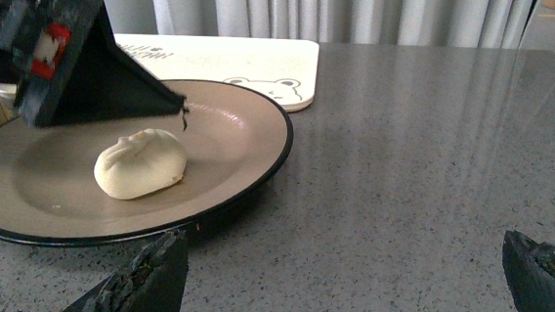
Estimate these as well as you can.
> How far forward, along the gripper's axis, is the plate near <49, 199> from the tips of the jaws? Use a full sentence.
The remaining forward travel before the fingers are even with the plate near <49, 199> is 13.2 centimeters.
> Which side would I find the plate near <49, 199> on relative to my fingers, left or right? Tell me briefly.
The plate near <49, 199> is positioned to the gripper's left.
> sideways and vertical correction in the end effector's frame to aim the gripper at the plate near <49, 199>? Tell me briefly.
Go 18.0 centimeters to the left and 8.6 centimeters down.
